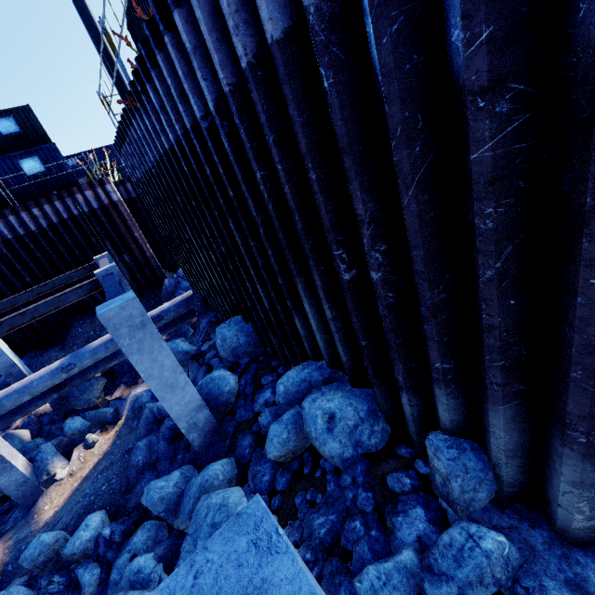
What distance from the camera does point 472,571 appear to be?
2.51 metres

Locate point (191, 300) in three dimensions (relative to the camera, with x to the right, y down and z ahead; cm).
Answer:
(-439, 13, 1228)

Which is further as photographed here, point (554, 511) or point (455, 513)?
point (455, 513)

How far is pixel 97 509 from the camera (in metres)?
6.71

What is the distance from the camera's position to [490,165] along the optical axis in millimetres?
1607

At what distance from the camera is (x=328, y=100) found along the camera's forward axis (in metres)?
2.21

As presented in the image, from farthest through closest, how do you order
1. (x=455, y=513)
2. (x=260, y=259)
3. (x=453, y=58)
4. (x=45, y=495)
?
(x=45, y=495), (x=260, y=259), (x=455, y=513), (x=453, y=58)

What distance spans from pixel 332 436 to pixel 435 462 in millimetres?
1302

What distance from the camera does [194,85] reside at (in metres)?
3.77

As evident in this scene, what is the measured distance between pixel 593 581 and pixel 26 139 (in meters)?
26.6

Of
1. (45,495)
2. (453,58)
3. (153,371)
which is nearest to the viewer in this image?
(453,58)

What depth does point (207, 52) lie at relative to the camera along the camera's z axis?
10.8 feet

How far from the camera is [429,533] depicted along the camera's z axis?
2984 millimetres

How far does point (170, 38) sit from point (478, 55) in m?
3.76

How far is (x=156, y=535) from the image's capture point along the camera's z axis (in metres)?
5.36

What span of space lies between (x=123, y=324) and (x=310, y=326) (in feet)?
9.94

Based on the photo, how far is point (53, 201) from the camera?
15086mm

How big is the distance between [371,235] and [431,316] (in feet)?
2.81

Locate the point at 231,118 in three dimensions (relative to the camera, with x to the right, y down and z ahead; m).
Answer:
(-0.80, -2.15, 3.57)

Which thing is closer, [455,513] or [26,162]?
[455,513]

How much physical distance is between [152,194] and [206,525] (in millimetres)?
8181

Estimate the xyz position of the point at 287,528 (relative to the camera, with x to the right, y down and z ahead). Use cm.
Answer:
(-13, 303, 390)

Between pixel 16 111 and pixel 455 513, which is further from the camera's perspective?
pixel 16 111
